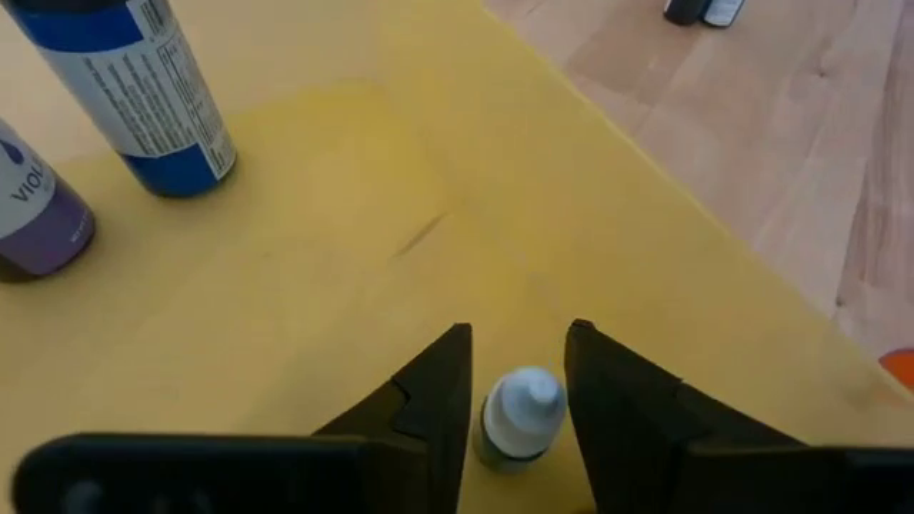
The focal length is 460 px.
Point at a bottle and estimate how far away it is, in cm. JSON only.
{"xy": [112, 44], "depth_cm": 11.6}
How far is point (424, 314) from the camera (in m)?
0.149
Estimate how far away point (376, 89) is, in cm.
20.6
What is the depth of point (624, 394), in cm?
7.1
